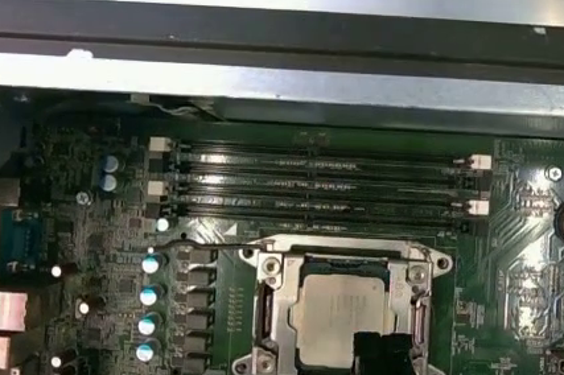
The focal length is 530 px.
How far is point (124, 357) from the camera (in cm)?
25.2
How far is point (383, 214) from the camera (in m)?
0.253
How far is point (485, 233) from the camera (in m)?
0.238
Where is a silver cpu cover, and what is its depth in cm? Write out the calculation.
Pixel: (325, 287)
Endpoints: (254, 311), (429, 320)
Apparent span = sqrt((429 - 254)^2 + (320 - 311)^2) = 175 px
Physical span: about 8.3 cm
Depth = focal length * physical span / apparent span = 530 * 8.3 / 175 = 25.1 cm
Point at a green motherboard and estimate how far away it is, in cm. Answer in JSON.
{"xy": [145, 207], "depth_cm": 25.4}
